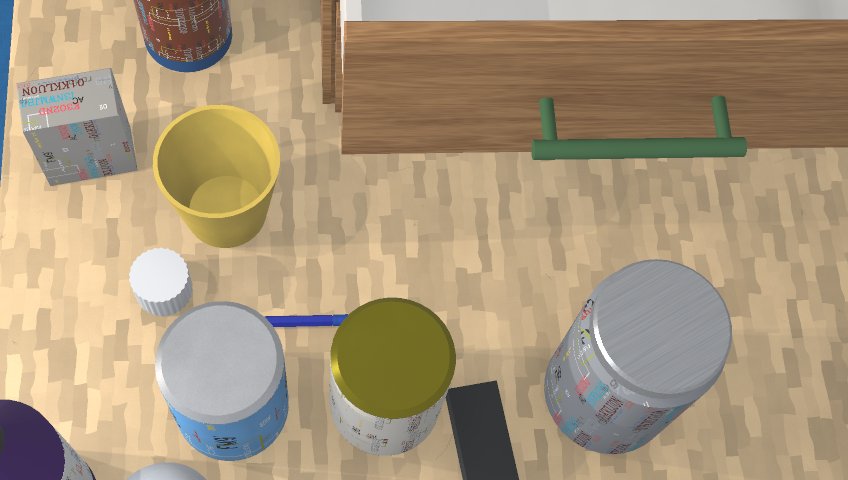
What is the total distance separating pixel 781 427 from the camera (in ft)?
2.659

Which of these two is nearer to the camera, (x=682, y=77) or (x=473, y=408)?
(x=682, y=77)

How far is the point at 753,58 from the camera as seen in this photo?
624 mm

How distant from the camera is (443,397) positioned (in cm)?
70.2

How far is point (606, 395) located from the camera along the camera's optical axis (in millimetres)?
686

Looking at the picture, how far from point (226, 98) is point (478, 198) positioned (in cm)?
19.9

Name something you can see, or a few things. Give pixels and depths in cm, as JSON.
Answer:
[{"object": "box", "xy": [77, 126], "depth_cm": 76.8}, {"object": "cap", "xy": [161, 281], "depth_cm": 78.6}]

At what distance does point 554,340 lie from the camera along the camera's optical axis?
0.822m

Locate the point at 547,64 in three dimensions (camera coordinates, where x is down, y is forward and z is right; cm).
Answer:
(-9.1, 61.8, 6.4)

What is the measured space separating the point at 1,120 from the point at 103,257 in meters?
1.126

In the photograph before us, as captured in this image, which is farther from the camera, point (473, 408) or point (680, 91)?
point (473, 408)

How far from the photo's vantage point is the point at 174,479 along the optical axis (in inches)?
27.82

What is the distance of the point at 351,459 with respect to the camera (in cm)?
78.0

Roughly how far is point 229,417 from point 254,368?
0.103 feet

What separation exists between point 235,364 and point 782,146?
35.4 centimetres

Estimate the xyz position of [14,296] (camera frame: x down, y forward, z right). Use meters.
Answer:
(0.038, 0.804, -0.277)

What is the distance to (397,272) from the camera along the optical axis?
83.2 centimetres

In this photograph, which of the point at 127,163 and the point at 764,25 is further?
the point at 127,163
